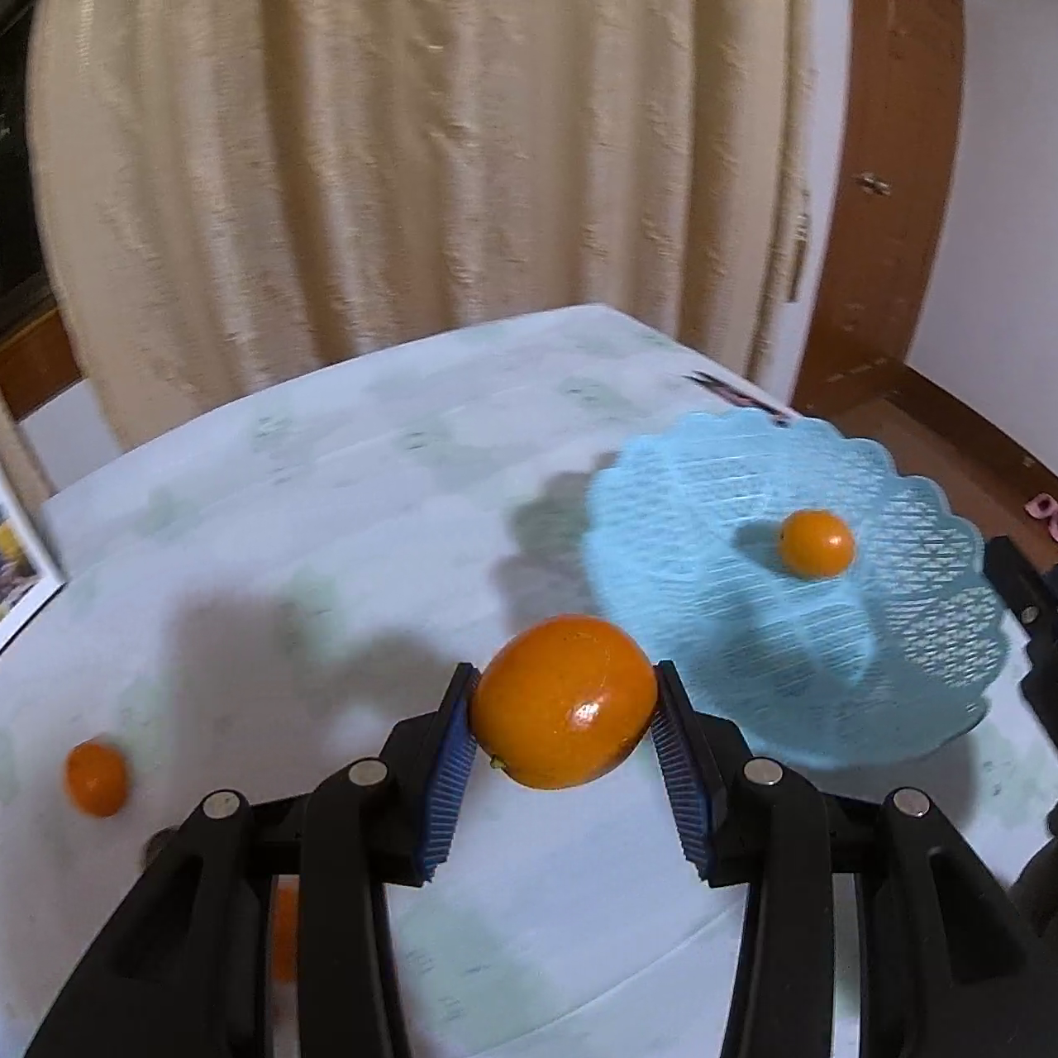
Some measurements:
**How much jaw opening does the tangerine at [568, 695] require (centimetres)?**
In reality, the tangerine at [568, 695] is 3.9 cm wide.

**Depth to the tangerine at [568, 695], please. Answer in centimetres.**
The tangerine at [568, 695] is at a depth of 9.7 cm.

